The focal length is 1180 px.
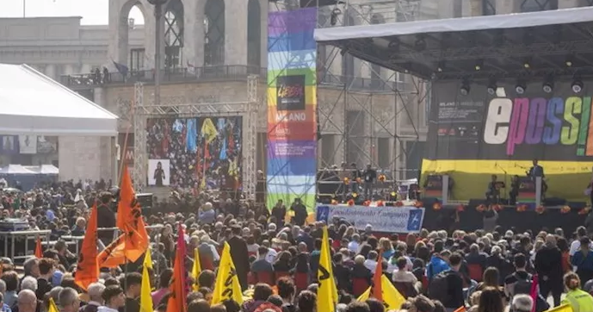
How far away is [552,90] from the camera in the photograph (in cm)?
3706

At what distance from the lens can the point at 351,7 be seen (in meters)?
39.1

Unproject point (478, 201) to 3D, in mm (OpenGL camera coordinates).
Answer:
(5549, -1382, -36724)

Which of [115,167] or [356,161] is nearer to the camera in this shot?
[115,167]

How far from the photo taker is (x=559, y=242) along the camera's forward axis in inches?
814

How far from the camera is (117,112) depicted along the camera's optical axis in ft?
199

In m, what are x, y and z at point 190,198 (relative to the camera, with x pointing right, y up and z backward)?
(-3.50, -1.41, -38.99)

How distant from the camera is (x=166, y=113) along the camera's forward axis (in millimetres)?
42734

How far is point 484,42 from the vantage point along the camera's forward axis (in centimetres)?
3464

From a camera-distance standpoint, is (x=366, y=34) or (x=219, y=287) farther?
(x=366, y=34)

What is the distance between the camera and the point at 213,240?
2149 centimetres

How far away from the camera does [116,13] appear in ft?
215

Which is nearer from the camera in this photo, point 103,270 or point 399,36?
point 103,270

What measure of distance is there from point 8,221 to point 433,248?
25.1ft

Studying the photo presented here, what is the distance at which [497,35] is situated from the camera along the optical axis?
3407 cm

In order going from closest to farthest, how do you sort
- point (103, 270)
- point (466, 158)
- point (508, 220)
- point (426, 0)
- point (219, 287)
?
point (219, 287) < point (103, 270) < point (508, 220) < point (466, 158) < point (426, 0)

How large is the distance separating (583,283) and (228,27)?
44873 millimetres

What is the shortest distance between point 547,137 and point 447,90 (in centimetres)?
405

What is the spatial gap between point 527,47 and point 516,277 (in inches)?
769

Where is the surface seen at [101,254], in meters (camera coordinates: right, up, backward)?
(-2.68, -1.35, -16.09)

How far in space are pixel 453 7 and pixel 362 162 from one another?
1057cm

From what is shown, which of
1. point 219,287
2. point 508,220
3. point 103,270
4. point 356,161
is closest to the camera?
point 219,287

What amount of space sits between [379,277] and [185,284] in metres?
2.13
